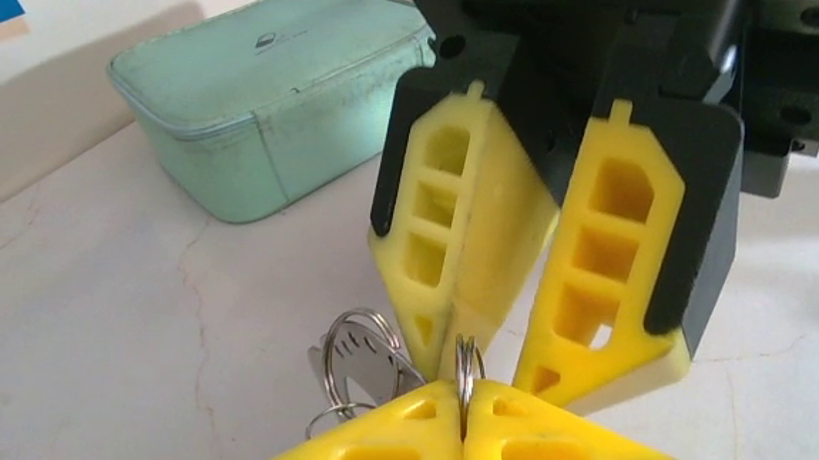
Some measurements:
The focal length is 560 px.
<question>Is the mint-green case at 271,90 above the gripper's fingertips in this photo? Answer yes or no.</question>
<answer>Yes</answer>
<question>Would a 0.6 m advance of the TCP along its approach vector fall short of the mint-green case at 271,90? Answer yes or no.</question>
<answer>No</answer>
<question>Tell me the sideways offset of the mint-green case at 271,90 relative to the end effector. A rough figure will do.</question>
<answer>Left 6 in</answer>
